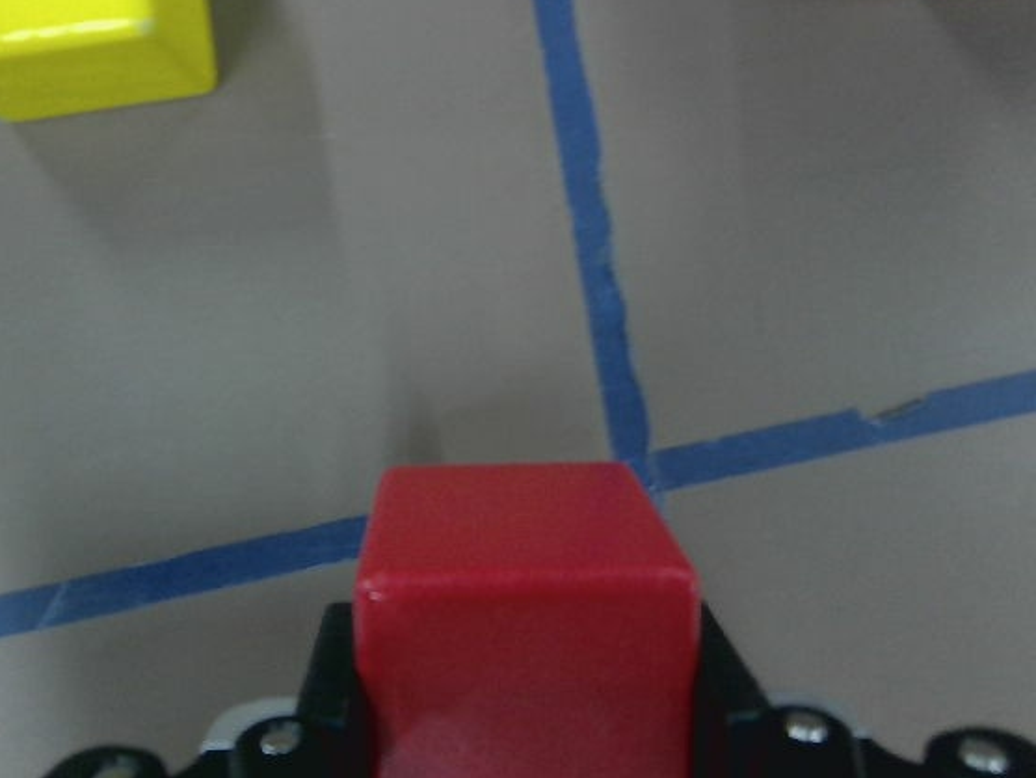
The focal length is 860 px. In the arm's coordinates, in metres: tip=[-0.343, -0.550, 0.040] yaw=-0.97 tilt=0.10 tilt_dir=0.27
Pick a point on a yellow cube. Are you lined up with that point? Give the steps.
Yellow cube: pixel (25, 4)
Going straight down, the gripper lands at: (512, 648)
Error right in the image ≈ -0.081 m
Error up in the image ≈ 0.116 m
Image right, in the arm's axes = (cos(yaw), sin(yaw)) = (cos(-0.97), sin(-0.97)) = (0.565, -0.825)
Image up, in the arm's axes = (-sin(yaw), cos(yaw)) = (0.825, 0.565)
Move = error right * image right + error up * image up = -0.081 * (0.565, -0.825) + 0.116 * (0.825, 0.565) = (0.050, 0.132) m
Goal = tip + move = (-0.343, -0.550) + (0.050, 0.132) = (-0.293, -0.418) m
Length of the move = sqrt(0.050^2 + 0.132^2) = 0.141 m
Lined up (within 0.02 m)? 0.141 >= 0.02, so no
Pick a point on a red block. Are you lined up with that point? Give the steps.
Red block: pixel (529, 609)
Going straight down, the gripper lands at: (512, 648)
Error right in the image ≈ 0.000 m
Error up in the image ≈ 0.017 m
Image right, in the arm's axes = (cos(yaw), sin(yaw)) = (cos(-0.97), sin(-0.97)) = (0.565, -0.825)
Image up, in the arm's axes = (-sin(yaw), cos(yaw)) = (0.825, 0.565)
Move = error right * image right + error up * image up = 0.000 * (0.565, -0.825) + 0.017 * (0.825, 0.565) = (0.014, 0.010) m
Goal = tip + move = (-0.343, -0.550) + (0.014, 0.010) = (-0.329, -0.540) m
Length of the move = sqrt(0.014^2 + 0.010^2) = 0.017 m
Lined up (within 0.02 m)? 0.017 < 0.02, so yes
